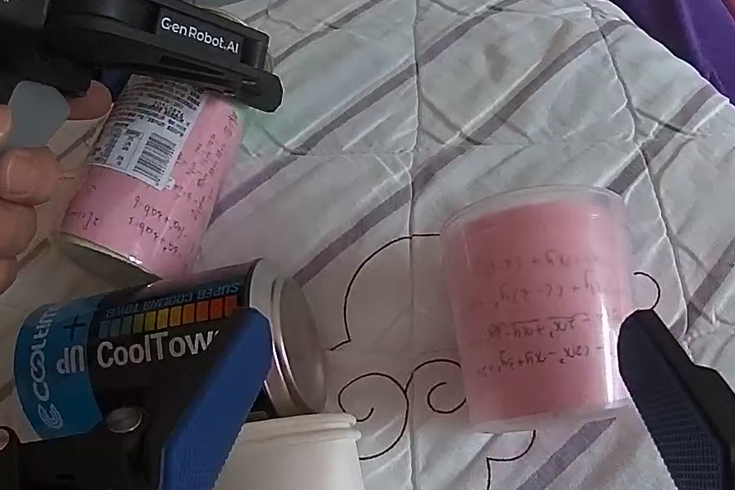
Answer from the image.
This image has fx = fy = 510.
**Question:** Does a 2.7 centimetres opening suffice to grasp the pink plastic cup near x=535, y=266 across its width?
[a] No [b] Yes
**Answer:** [a] No

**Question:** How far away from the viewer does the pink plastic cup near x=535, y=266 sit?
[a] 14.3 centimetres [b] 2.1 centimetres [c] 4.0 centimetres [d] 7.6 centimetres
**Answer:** [a] 14.3 centimetres

